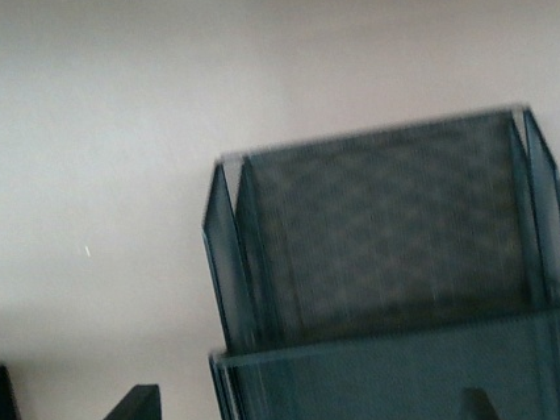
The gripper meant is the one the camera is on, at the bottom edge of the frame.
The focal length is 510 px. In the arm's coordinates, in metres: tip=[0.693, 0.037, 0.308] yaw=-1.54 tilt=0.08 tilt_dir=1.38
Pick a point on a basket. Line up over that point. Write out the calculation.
Basket: at (398, 292)
Where the gripper would land: (359, 247)
Offset right in the picture ~ 0.036 m
Offset up in the picture ~ -0.043 m
Picture right, in the arm's axes = (cos(yaw), sin(yaw)) = (cos(-1.54), sin(-1.54)) = (0.031, -1.000)
Picture up, in the arm's axes = (-sin(yaw), cos(yaw)) = (1.000, 0.031)
Move = offset right * picture right + offset up * picture up = 0.036 * (0.031, -1.000) + (-0.043) * (1.000, 0.031) = (-0.042, -0.037) m
Target = tip + move = (0.693, 0.037) + (-0.042, -0.037) = (0.651, 0.000) m
Distance to move = sqrt((-0.042)**2 + (-0.037)**2) = 0.056 m
Lined up to begin with (within 0.02 m)? 0.056 >= 0.02, so no
